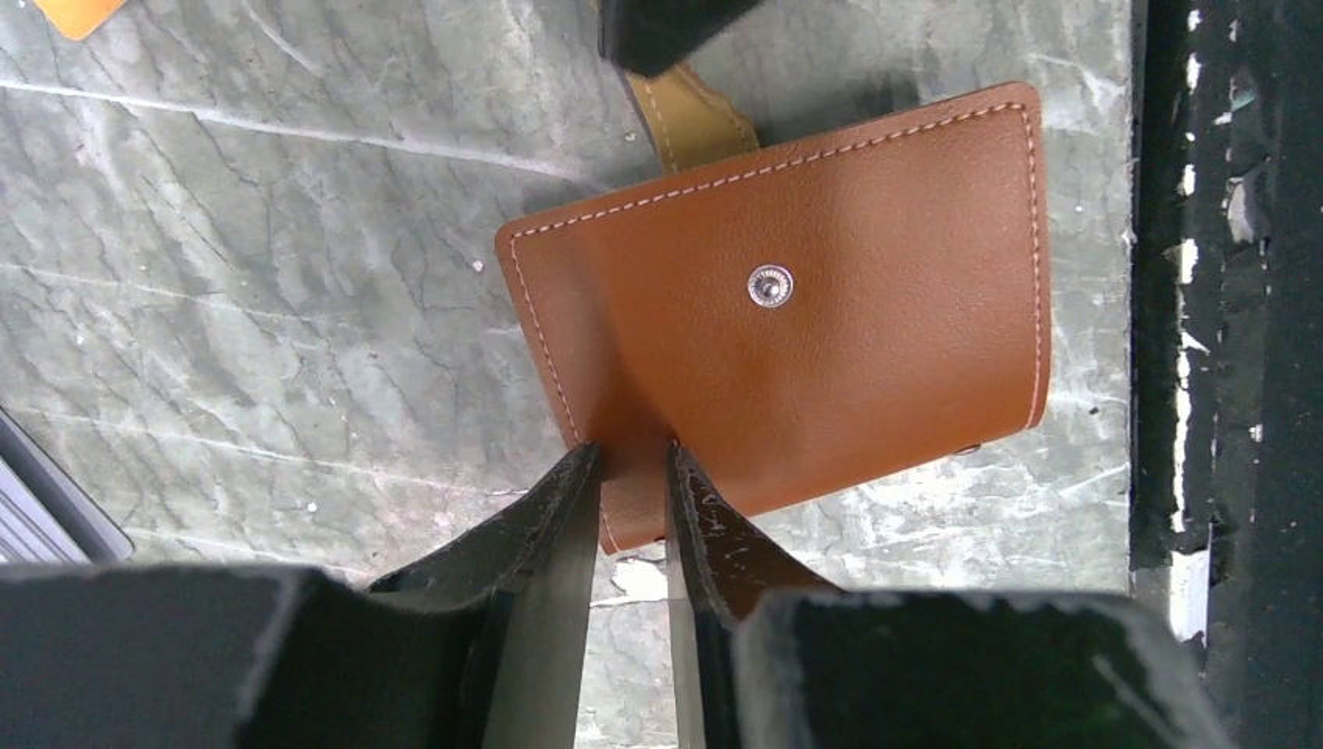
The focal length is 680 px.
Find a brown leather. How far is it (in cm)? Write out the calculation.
Location: (824, 390)
Edges: (548, 392), (1048, 249)
Span in the image = √((1048 − 548)² + (392 − 249)²) = 520 px
True span ≈ 10.5 cm
Depth = focal length × true span / span in the image = 680 × 10.5 / 520 = 13.7 cm
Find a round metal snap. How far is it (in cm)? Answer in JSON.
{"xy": [769, 281], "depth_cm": 13.4}
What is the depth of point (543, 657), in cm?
8.1
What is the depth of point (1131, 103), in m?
0.144
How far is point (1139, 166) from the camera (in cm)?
14.9
